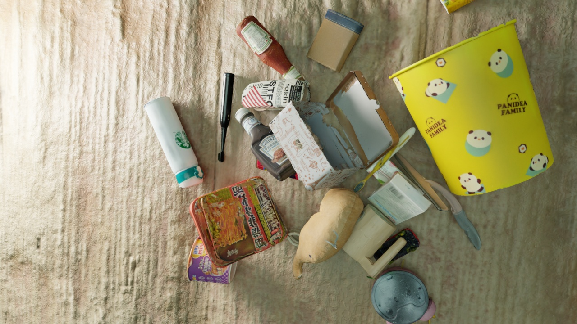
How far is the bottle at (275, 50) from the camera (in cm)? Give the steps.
Endpoints: (245, 17), (308, 84)
True size ≈ 20.6 cm
Apparent size = √((308 - 245)² + (84 - 17)²) = 92 px
Focal length ≈ 410 px
Depth = focal length × true size / apparent size = 410 × 20.6 / 92 = 91.8 cm
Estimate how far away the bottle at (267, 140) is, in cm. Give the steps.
Endpoints: (242, 107), (285, 179)
True size ≈ 18.6 cm
Apparent size = √((285 - 242)² + (179 - 107)²) = 84 px
Depth = focal length × true size / apparent size = 410 × 18.6 / 84 = 90.8 cm
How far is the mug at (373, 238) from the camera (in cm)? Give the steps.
Endpoints: (388, 219), (353, 259)
True size ≈ 11.4 cm
Apparent size = √((388 - 353)² + (259 - 219)²) = 53 px
Depth = focal length × true size / apparent size = 410 × 11.4 / 53 = 88.2 cm
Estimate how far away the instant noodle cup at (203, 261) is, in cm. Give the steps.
Endpoints: (187, 262), (237, 262)
True size ≈ 11.9 cm
Apparent size = 237 - 187 = 50 px
Depth = focal length × true size / apparent size = 410 × 11.9 / 50 = 97.6 cm
